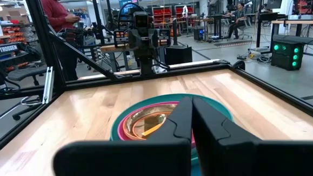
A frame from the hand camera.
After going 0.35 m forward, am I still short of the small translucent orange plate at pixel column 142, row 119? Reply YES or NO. NO.
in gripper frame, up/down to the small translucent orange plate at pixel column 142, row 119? Down 0.164 m.
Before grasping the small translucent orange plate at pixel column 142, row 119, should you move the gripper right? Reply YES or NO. NO.
